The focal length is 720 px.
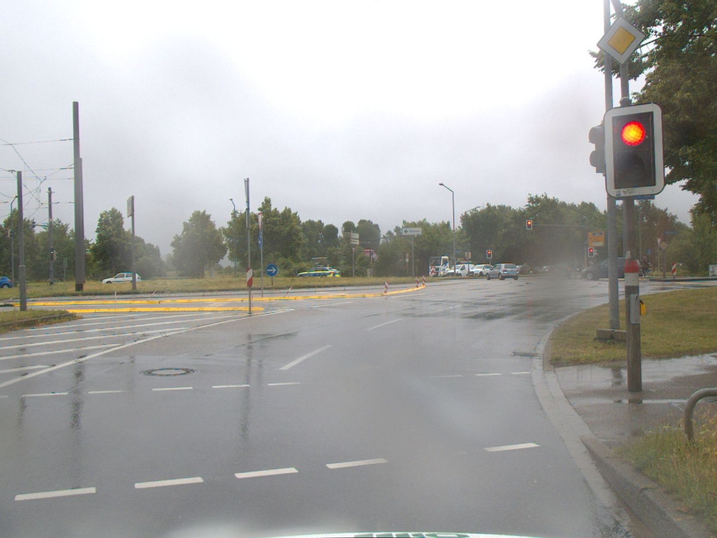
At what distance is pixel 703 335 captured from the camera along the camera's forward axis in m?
13.9

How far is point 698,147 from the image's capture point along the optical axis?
1541cm

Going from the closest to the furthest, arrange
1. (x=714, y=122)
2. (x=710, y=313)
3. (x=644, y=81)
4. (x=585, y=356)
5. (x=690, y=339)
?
1. (x=644, y=81)
2. (x=585, y=356)
3. (x=690, y=339)
4. (x=714, y=122)
5. (x=710, y=313)

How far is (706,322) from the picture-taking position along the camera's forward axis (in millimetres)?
16384

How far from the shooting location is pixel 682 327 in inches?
606

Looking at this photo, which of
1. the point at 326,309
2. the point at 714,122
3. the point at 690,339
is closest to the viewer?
the point at 690,339

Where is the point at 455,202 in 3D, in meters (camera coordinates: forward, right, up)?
(45.15, 6.09, 3.95)

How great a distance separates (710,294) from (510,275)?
3784cm

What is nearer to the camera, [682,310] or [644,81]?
[644,81]

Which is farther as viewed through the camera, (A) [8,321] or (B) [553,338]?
(A) [8,321]

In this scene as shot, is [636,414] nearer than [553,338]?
Yes

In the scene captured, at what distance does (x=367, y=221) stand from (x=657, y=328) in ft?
104

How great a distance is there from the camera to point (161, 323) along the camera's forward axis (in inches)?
694

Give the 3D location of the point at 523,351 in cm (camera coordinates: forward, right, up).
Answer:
(1258, 288, -138)

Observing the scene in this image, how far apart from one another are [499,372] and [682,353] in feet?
11.3

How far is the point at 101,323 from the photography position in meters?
17.5

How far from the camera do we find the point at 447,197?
149 feet

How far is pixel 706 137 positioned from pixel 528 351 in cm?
743

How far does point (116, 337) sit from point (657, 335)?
10447 millimetres

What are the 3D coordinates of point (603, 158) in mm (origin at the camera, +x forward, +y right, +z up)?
(8696, 2969, 1282)

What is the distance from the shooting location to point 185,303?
25.5 m

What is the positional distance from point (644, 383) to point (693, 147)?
8726mm

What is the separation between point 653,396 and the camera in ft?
26.3
